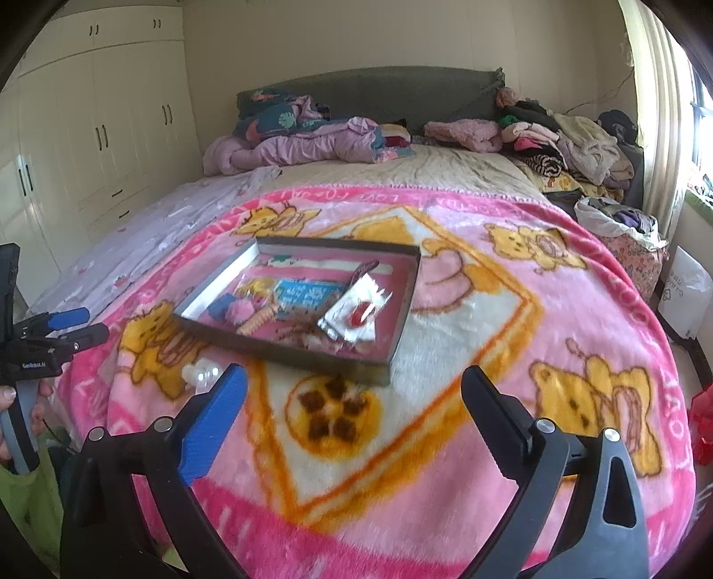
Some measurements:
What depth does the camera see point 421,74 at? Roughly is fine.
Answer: Around 146 centimetres.
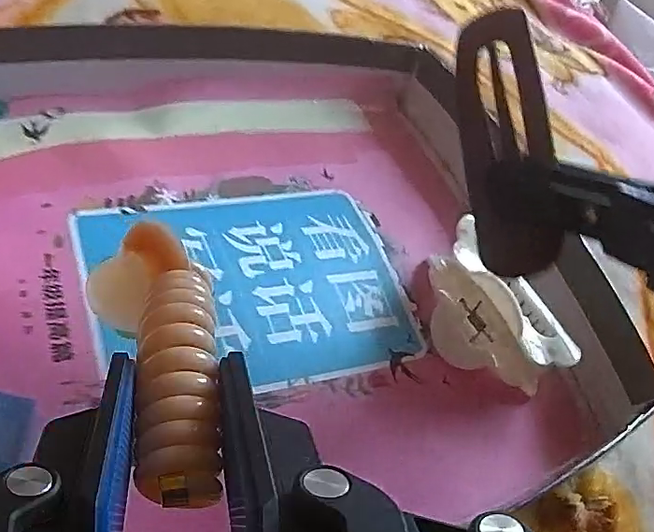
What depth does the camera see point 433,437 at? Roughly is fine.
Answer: Around 20 centimetres.
